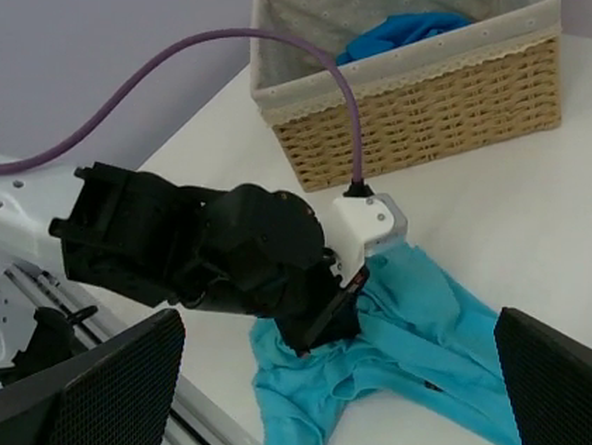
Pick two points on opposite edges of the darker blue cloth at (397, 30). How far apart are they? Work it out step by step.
True span ≈ 14.9 cm
Edges: (348, 46), (453, 13)
Span in pixels = √((453 − 348)² + (46 − 13)²) = 110 px
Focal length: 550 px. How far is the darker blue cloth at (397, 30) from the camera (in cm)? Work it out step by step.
Distance = focal length × true span / span in pixels = 550 × 14.9 / 110 = 74.5 cm
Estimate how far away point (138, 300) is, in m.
0.403
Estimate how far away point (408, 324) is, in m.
0.567
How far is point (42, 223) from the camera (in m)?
0.347
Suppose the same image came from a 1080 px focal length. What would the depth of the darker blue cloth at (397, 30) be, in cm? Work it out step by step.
Distance = focal length × true span / span in pixels = 1080 × 14.9 / 110 = 146.3 cm
